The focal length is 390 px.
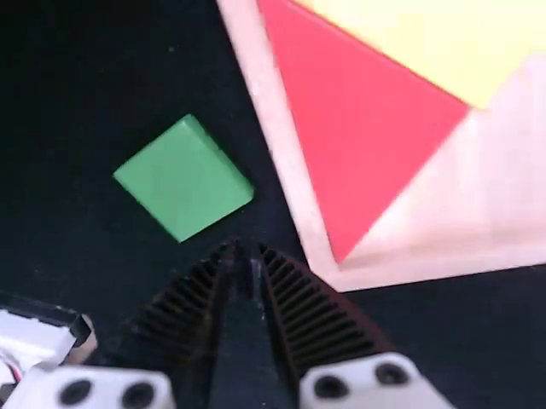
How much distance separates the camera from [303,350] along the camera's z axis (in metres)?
0.085

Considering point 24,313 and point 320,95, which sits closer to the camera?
point 320,95

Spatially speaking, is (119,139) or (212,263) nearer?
(212,263)

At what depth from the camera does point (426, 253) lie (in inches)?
5.89

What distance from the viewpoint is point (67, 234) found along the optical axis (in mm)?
164

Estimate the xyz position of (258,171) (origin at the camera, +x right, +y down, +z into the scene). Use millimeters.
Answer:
(-4, -10, 141)

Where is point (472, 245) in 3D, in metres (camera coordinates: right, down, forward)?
(0.077, 0.018, 0.147)

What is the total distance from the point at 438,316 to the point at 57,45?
0.180 meters

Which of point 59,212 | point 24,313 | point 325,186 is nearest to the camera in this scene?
point 325,186

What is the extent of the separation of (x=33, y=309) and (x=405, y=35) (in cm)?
20.1

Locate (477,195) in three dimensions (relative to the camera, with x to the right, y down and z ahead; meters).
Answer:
(0.074, -0.001, 0.137)

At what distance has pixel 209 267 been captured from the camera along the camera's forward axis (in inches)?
4.53

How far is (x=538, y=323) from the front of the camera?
170mm

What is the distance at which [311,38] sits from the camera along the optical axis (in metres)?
0.111

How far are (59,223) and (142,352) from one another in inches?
3.89

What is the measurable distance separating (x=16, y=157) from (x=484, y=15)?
162 millimetres

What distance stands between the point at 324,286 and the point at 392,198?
4.9 centimetres

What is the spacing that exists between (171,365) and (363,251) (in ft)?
0.299

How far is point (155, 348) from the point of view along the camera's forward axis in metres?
0.086

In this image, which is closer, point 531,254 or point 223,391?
point 531,254

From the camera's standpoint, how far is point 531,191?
13.5cm

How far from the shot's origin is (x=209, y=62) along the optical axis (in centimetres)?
12.2

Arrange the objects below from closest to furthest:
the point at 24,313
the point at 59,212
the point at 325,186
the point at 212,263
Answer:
the point at 212,263, the point at 325,186, the point at 59,212, the point at 24,313
